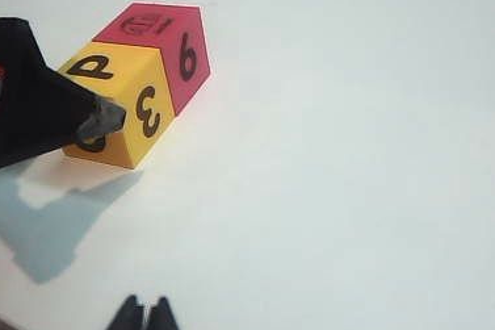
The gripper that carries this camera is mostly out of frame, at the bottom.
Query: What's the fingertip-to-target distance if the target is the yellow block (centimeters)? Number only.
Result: 23.5
